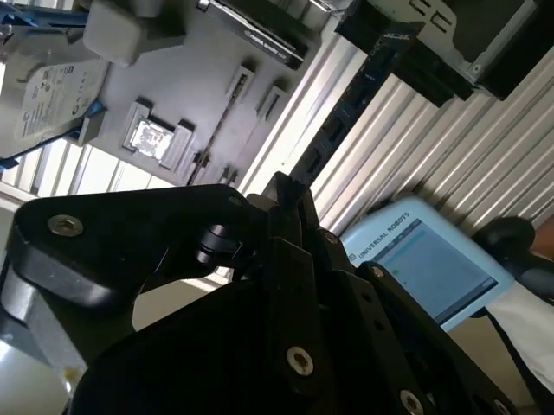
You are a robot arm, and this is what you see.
Query: Depth reading at the surface at <446, 327>? Measure in cm.
Result: I'd say 47.2 cm.
Query: Depth reading at the surface at <268, 199>? Measure in cm.
Result: I'd say 13.5 cm.
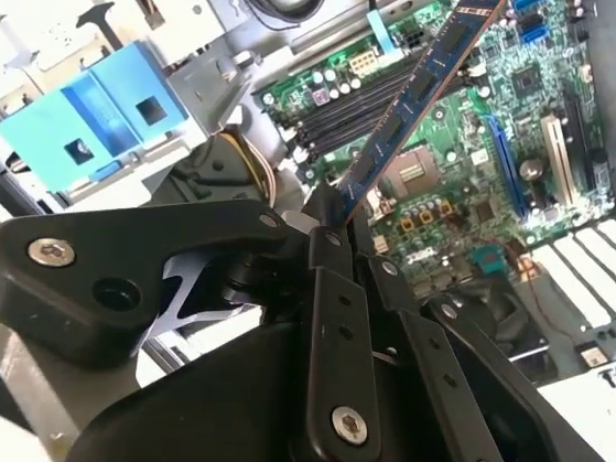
Query: Depth reading at the surface at <49, 14>? Measure in cm.
Result: I'd say 18.8 cm.
Query: Depth reading at the surface at <295, 421>? Measure in cm.
Result: I'd say 6.4 cm.
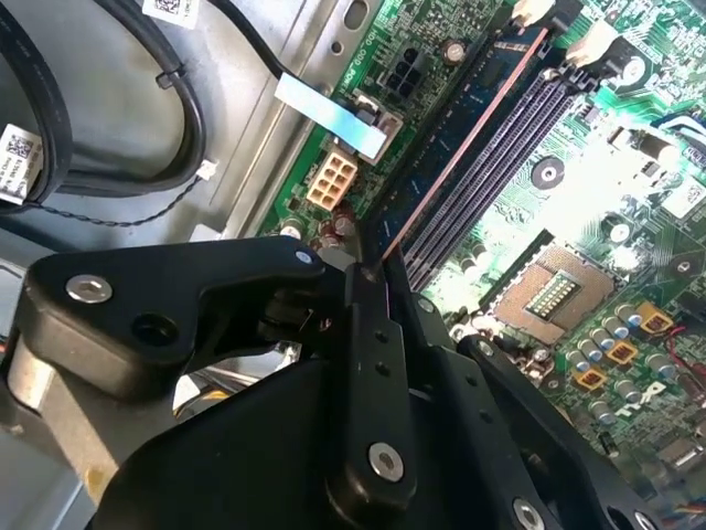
Query: Depth reading at the surface at <559, 195>? Measure in cm.
Result: I'd say 15.9 cm.
Query: Depth reading at the surface at <124, 63>? Measure in cm.
Result: I'd say 15.1 cm.
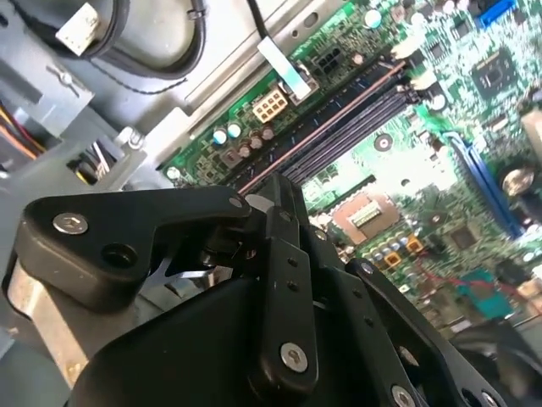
Query: Depth reading at the surface at <510, 200>? Measure in cm.
Result: I'd say 22.8 cm.
Query: Depth reading at the surface at <157, 238>? Measure in cm.
Result: I'd say 8.6 cm.
